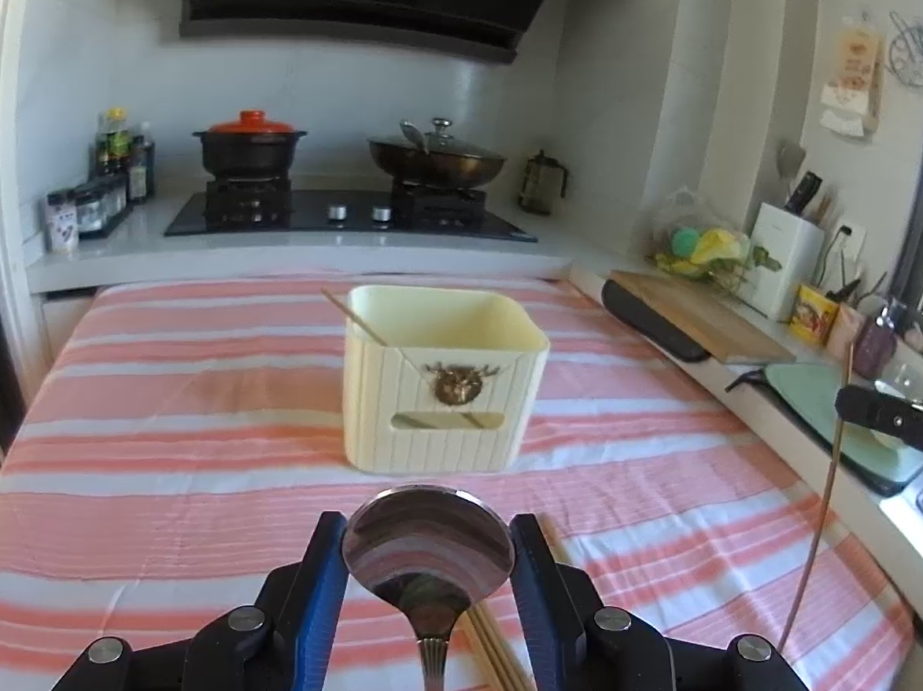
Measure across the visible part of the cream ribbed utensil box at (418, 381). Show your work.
Physical size ≈ 15.7 cm
Endpoints: (344, 377), (536, 388)
Apparent size = √((536 − 344)² + (388 − 377)²) = 192 px
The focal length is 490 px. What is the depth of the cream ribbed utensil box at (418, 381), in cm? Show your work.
Distance from the camera = focal length × physical size ÷ apparent size = 490 × 15.7 ÷ 192 = 40.1 cm
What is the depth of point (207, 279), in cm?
72.5
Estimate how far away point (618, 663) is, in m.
0.060
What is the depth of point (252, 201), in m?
0.902
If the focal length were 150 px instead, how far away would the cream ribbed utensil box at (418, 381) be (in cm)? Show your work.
Distance from the camera = focal length × physical size ÷ apparent size = 150 × 15.7 ÷ 192 = 12.3 cm
